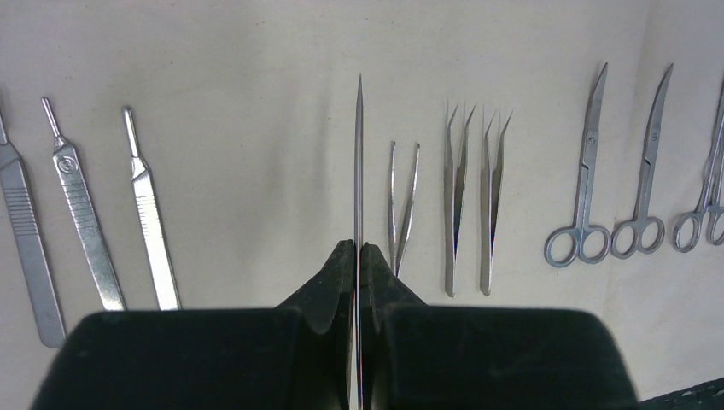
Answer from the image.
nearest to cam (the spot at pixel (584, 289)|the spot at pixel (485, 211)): The spot at pixel (485, 211).
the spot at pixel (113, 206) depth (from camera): 17.8cm.
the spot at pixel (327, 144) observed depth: 19.8cm.
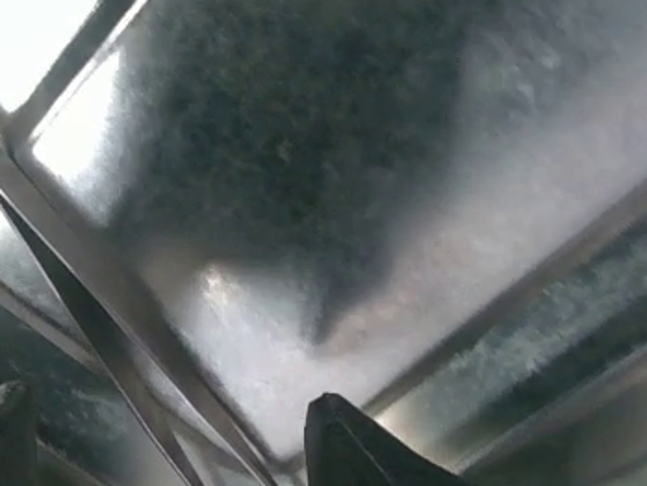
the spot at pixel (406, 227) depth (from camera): 15.4cm.
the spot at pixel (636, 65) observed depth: 14.3cm.
